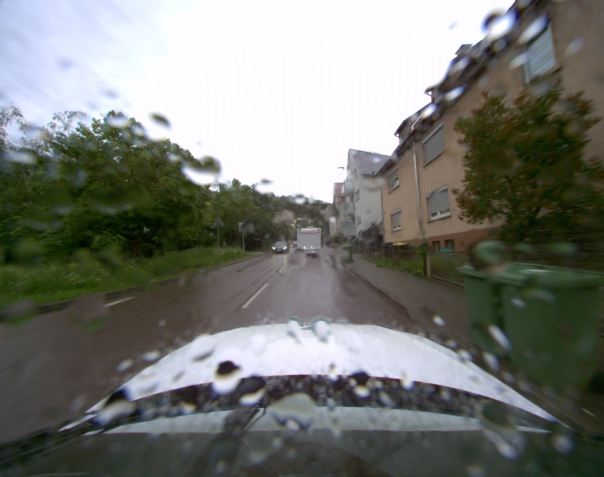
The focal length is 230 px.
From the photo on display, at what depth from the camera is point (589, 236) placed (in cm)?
486

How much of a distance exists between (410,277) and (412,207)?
670 cm

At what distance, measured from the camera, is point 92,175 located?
24.6 feet

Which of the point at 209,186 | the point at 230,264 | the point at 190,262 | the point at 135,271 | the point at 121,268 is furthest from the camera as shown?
the point at 230,264

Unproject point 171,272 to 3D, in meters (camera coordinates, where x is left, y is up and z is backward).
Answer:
(5.80, -1.51, -9.71)

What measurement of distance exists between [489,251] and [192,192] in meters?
11.8

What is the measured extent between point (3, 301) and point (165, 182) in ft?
17.9

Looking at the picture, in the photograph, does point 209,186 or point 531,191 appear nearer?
point 531,191

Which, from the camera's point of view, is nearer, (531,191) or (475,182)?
(531,191)

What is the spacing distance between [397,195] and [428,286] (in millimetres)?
10066

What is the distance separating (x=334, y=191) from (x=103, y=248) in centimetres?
3717

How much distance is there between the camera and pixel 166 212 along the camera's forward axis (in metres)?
10.1

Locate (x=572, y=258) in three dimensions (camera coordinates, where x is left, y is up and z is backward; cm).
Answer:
(-611, -49, -518)

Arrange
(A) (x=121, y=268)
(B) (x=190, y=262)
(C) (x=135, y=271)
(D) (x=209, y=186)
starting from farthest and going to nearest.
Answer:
(D) (x=209, y=186)
(B) (x=190, y=262)
(A) (x=121, y=268)
(C) (x=135, y=271)

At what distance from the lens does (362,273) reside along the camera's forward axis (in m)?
9.30

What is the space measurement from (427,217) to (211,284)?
1042 centimetres

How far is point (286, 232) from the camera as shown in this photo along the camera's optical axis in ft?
183

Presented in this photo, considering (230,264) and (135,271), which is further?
(230,264)

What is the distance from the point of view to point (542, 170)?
3714 mm

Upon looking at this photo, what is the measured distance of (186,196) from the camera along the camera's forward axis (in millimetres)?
11630

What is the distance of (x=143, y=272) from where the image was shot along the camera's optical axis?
8708 mm

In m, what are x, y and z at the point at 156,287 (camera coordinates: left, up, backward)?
(5.16, -1.71, -7.80)

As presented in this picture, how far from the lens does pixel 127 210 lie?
30.2ft
